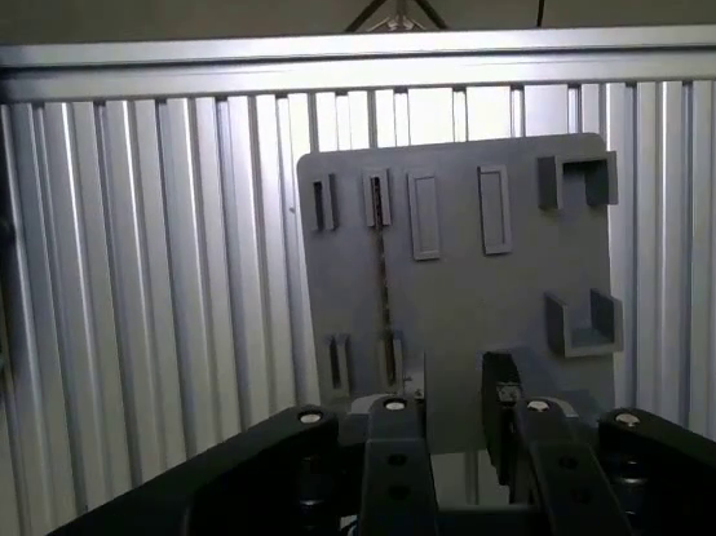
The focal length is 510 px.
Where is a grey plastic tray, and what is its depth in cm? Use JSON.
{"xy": [495, 235], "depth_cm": 33.8}
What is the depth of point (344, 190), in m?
0.34
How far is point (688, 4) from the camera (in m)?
1.10
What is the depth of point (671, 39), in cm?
34.5
